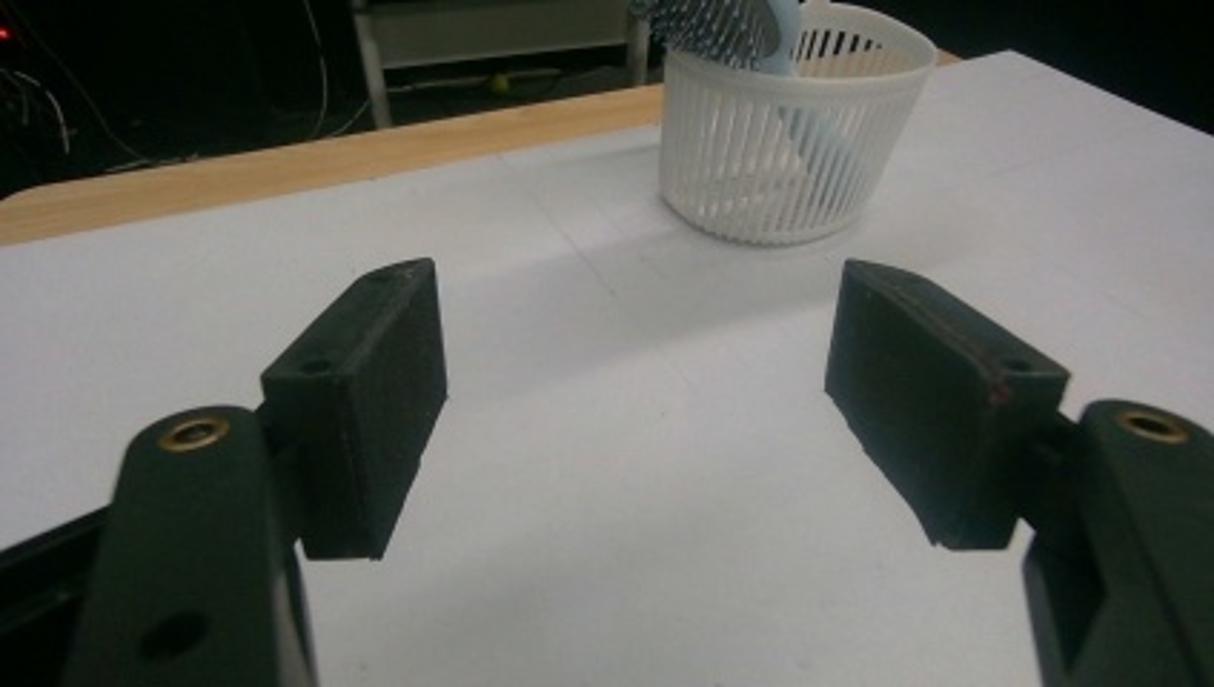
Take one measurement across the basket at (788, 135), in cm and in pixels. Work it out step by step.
Actual span ≈ 11.8 cm
Edge pixels: (666, 115), (900, 127)
Span in the image = √((900 - 666)² + (127 - 115)²) = 234 px
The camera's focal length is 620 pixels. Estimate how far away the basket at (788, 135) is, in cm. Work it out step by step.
Distance from the camera = focal length · actual span / span in the image = 620 · 11.8 / 234 = 31.3 cm
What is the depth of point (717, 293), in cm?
31.2
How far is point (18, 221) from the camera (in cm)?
34.9
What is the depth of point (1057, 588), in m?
0.07
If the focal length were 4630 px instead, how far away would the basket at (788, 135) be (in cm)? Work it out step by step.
Distance from the camera = focal length · actual span / span in the image = 4630 · 11.8 / 234 = 233.5 cm
